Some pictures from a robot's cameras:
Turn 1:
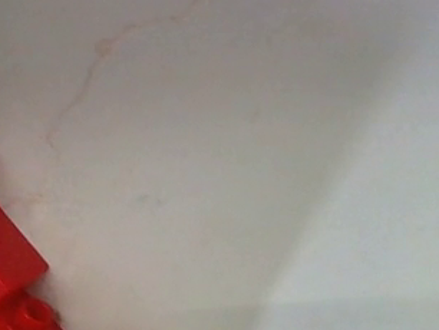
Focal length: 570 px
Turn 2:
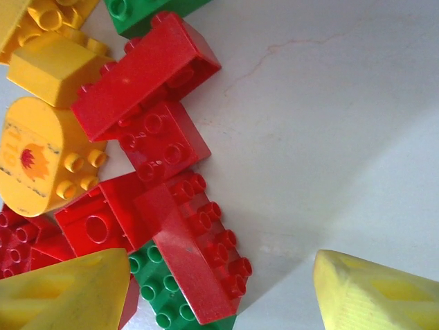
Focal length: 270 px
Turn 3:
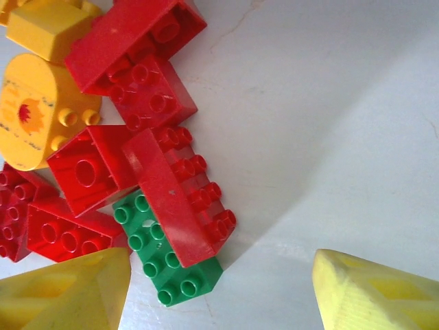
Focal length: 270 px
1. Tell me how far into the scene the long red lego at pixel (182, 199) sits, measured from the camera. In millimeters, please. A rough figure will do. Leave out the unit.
118
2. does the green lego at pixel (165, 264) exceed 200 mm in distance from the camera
No.
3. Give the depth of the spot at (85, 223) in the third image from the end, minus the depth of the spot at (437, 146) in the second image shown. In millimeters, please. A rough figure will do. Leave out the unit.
40
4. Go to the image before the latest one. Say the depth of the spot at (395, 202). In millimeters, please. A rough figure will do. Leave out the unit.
118
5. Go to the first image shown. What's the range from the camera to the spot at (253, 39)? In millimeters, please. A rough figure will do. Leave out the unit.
131
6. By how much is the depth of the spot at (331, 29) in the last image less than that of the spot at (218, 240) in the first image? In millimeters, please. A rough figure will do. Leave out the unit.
23
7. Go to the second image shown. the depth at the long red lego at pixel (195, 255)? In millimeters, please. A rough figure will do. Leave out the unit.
115
